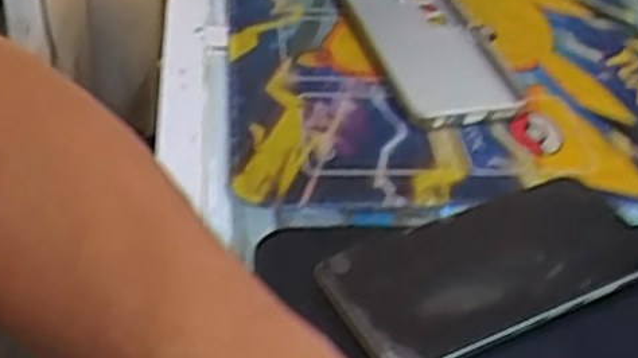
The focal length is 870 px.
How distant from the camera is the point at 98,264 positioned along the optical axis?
0.272 meters

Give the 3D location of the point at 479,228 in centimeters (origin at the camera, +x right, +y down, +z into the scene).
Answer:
(8.2, 2.5, 44.4)

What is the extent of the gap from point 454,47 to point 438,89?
6.5cm

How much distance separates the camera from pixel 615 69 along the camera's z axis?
0.579m

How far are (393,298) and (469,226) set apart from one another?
73 mm

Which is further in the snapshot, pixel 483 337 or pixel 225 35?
pixel 225 35

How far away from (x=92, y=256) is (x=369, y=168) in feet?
0.748

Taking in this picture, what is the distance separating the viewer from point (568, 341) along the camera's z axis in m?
0.396

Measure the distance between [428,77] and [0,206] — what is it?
0.319m

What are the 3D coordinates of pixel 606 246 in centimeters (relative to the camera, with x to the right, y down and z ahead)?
(14.7, 3.5, 44.0)

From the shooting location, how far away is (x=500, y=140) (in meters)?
0.512

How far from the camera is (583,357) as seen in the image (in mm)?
392

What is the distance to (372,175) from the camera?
0.475 meters

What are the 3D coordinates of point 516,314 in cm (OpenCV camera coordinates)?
(8.9, 6.1, 39.0)

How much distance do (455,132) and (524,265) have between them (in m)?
0.114

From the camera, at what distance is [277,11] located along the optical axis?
60.3 cm

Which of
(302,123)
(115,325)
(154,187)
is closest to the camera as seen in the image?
(115,325)

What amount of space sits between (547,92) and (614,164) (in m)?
0.075

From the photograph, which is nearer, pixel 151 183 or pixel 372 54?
pixel 151 183

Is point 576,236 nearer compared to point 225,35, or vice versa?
point 576,236

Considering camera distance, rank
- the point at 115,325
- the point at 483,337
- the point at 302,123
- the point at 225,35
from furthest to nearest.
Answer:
the point at 225,35 → the point at 302,123 → the point at 483,337 → the point at 115,325

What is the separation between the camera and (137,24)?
148.2 centimetres

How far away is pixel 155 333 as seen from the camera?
0.262 m
